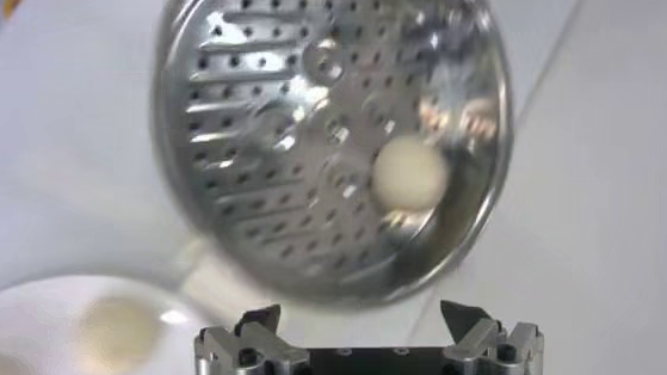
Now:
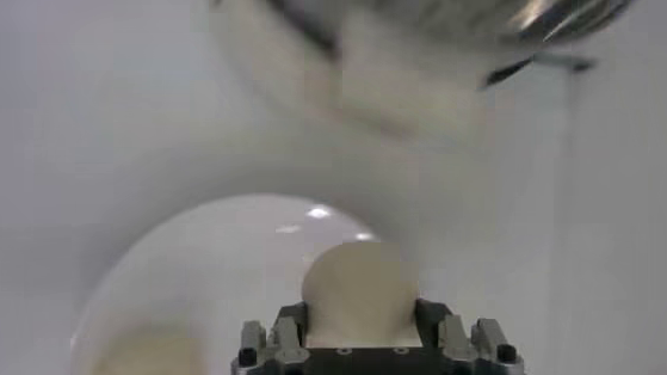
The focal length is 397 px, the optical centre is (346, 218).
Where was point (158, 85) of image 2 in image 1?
[89, 161]
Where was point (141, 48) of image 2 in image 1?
[88, 128]
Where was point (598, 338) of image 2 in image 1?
out of view
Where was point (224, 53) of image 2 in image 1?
[159, 155]
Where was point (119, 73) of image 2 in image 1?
[59, 142]
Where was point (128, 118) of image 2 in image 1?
[49, 179]
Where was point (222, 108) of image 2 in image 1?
[137, 197]
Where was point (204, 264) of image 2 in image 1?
[60, 319]
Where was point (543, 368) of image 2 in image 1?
out of view
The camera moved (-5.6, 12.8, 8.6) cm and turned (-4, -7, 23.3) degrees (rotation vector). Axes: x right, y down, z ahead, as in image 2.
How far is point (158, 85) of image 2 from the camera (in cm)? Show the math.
Same point in image 1: (89, 161)
Lens distortion: small
With the camera's turn undone = (89, 161) rotated by (4, 7, -23.3) degrees = (145, 229)
Shift in y = 229 - 85 = 144 px
Pixels from centre = 229 - 218 = 11 px
Depth = (focal length * move down - pixels from centre * move ahead) / shift = (397 * 12.8 - 11 * 8.6) / 144 = (5081.6 - 94.6) / 144 = 4987 / 144 = 34.6 cm
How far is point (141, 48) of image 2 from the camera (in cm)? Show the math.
Same point in image 1: (88, 128)
Lens distortion: small
With the camera's turn undone = (88, 128) rotated by (4, 7, -23.3) degrees = (131, 201)
Shift in y = 201 - 48 = 153 px
Pixels from centre = 201 - 218 = -17 px
Depth = (focal length * move down - pixels from centre * move ahead) / shift = (397 * 12.8 - (-17) * 8.6) / 153 = (5081.6 - (-146.2)) / 153 = 5227.8 / 153 = 34.2 cm
